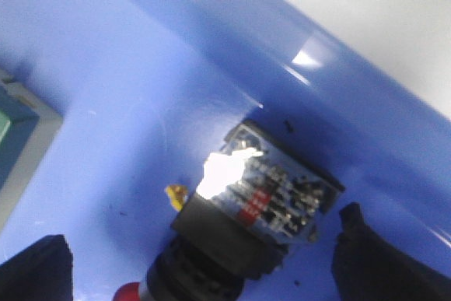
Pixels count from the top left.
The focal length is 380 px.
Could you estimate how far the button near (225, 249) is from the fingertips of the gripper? 19mm.
